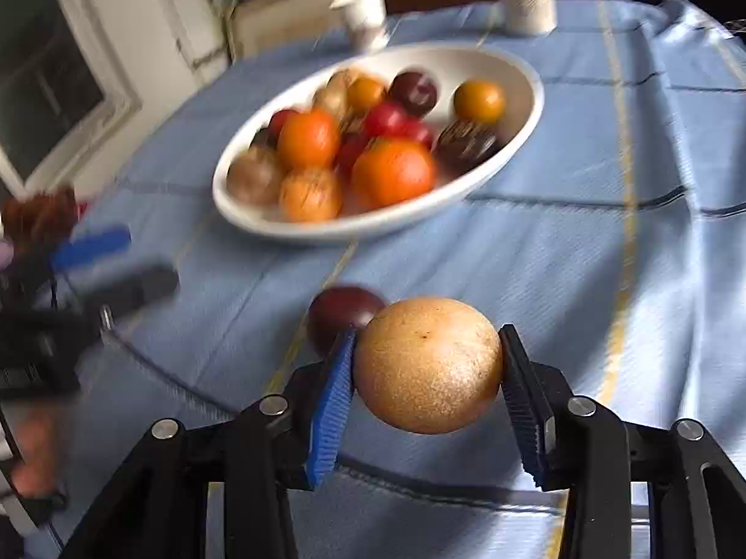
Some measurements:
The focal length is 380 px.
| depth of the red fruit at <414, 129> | 9 inches |
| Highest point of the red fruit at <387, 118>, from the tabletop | 2 inches |
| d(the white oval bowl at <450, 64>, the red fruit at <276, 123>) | 7 inches |
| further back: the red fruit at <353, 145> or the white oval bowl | the white oval bowl |
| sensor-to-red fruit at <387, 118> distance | 9 inches |
